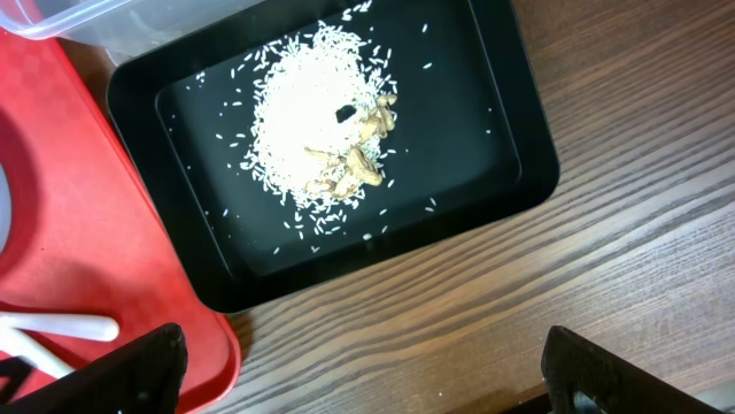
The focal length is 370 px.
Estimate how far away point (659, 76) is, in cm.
27.2
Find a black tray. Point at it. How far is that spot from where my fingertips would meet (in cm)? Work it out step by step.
Where the fingertips would meet: pixel (363, 343), depth ≈ 9.5 cm
Black tray: pixel (486, 173), depth ≈ 28.5 cm
Forward = object depth - fingertip depth = 28.5 - 9.5 = 19.0 cm
Right of the fingertips ≈ 9.4 cm
Down from the fingertips ≈ -6.0 cm
Straight-line distance = sqrt(forward^2 + right^2 + down^2) = sqrt(19.0^2 + 9.4^2 + (-6.0)^2) = 22.0 cm
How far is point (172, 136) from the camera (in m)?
0.287
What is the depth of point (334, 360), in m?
0.317
